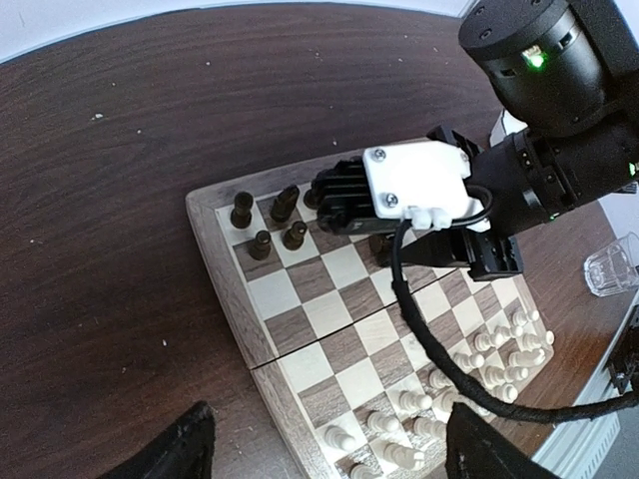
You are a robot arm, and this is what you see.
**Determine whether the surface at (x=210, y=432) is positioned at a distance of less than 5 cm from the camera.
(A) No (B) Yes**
A

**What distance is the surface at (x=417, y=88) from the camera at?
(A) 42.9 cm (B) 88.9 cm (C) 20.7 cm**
A

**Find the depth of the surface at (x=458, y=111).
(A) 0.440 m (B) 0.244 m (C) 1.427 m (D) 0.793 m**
A

